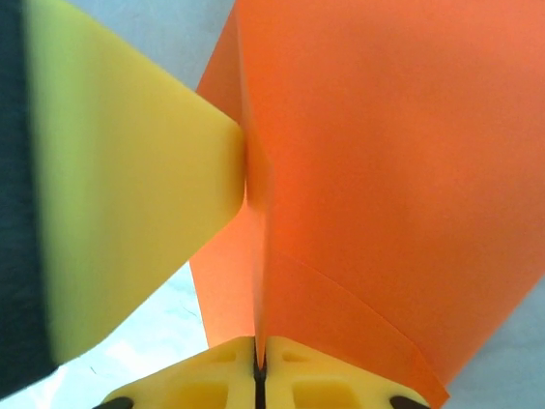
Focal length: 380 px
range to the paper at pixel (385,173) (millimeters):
88
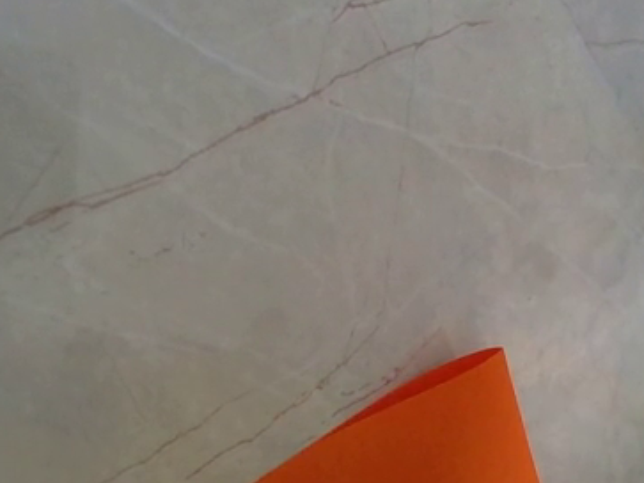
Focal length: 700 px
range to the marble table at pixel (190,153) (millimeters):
75
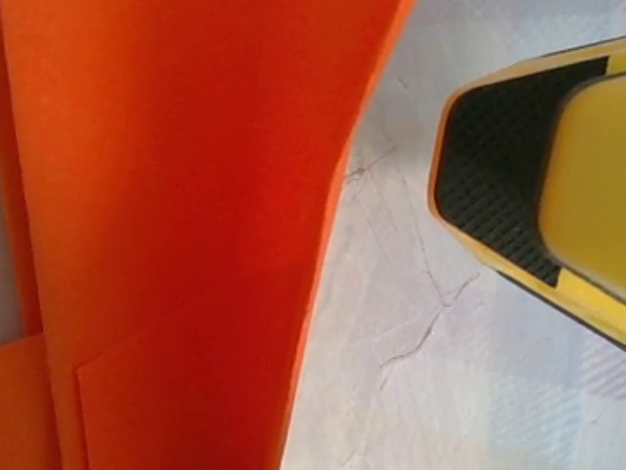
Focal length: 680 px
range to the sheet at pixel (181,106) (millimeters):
76
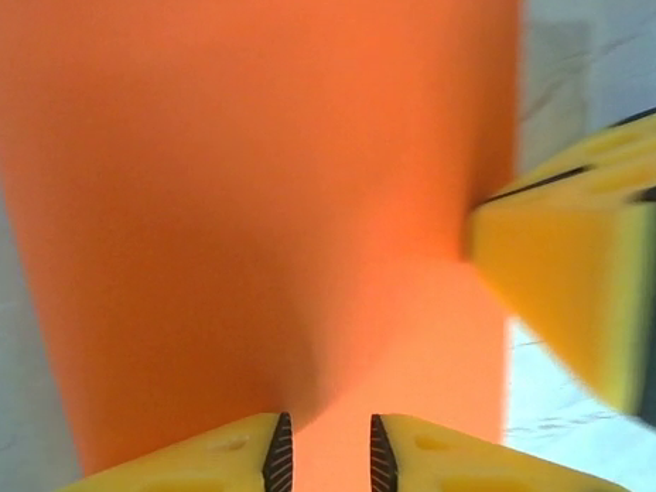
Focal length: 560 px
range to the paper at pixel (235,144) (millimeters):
79
